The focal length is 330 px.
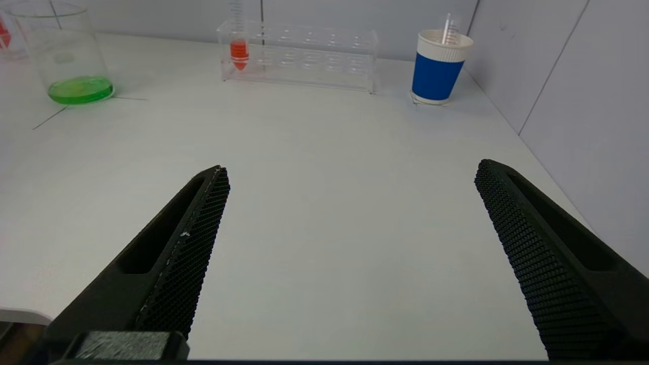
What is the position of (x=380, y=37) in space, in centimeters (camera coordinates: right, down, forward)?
(10.5, -29.3, 64.6)

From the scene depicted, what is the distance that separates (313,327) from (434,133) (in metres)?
0.31

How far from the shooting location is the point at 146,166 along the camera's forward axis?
1.103 feet

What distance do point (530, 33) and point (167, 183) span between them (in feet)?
1.61

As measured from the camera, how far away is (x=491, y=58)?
545mm

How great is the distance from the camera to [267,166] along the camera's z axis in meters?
0.35

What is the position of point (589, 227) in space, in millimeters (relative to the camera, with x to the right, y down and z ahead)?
(258, 40, 322)

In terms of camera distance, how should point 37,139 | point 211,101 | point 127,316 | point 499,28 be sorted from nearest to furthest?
point 127,316 → point 37,139 → point 211,101 → point 499,28

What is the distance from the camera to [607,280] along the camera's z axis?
73 mm

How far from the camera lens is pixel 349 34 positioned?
644 millimetres

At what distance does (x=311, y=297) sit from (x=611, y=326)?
191 mm

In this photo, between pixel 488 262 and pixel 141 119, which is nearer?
pixel 488 262

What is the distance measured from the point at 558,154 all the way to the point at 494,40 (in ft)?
0.85

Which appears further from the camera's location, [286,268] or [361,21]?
[361,21]

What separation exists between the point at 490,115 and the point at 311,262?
15.23 inches

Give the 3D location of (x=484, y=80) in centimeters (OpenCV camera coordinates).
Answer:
(26.9, -18.1, 55.9)

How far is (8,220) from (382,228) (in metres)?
0.31

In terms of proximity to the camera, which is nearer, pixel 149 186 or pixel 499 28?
pixel 149 186

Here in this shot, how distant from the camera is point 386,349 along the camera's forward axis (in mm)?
212

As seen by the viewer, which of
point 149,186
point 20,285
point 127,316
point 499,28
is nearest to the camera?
point 127,316

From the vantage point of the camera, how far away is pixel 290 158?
1.204 ft

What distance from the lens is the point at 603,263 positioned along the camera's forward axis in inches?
3.12

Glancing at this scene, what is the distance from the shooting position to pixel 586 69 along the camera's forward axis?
341 millimetres
